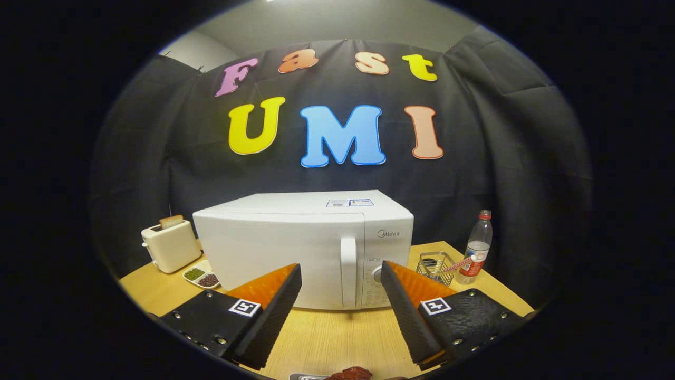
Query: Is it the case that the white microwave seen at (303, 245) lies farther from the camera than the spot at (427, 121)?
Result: no
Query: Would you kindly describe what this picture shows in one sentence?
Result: A two-fingered gripper is held in front of a white microwave on a wooden table, with a toaster, a wire basket and a plastic bottle nearby and colourful letters reading "Fast UMI" on a black curtain behind.
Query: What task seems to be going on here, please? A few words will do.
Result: Possibly opening the microwave
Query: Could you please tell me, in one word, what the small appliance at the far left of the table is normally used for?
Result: Toasting
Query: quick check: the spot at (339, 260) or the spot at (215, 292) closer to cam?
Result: the spot at (215, 292)
